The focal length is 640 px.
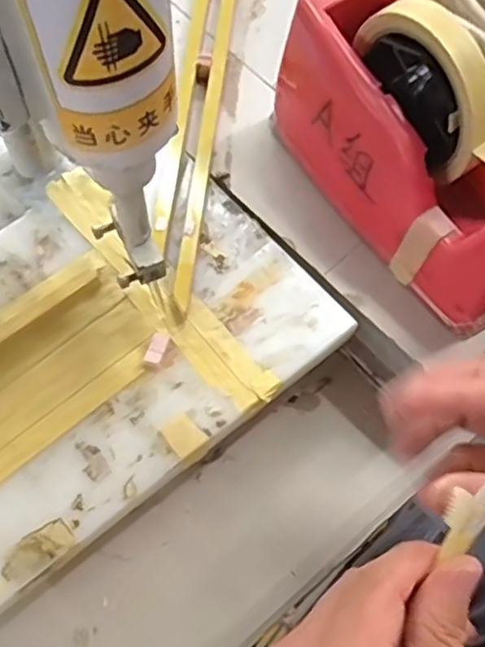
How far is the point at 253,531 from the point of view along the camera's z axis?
39.6 cm

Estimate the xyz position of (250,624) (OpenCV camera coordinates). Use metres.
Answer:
(0.005, 0.186, 0.374)

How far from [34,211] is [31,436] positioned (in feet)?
0.52

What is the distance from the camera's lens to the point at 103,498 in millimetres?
344

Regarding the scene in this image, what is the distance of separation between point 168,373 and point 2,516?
124 mm

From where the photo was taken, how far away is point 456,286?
0.38m

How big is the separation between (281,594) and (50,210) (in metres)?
0.29

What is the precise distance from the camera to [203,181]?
438 millimetres

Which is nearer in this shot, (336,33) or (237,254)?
(336,33)

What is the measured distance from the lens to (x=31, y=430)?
36.0cm

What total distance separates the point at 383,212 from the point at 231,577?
0.24m

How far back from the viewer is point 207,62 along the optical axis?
0.48 m

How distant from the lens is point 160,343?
382 mm

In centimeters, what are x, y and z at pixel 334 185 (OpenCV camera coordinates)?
(5.8, -8.5, 42.2)

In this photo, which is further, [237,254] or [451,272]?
[237,254]

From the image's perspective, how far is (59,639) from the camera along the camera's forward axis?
1.183 ft

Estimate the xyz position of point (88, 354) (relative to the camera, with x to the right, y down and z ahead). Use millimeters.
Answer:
(-94, 20, 382)

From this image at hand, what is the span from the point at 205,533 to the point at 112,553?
0.06 metres

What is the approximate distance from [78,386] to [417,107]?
25.5cm

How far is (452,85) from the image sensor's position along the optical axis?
1.117 feet
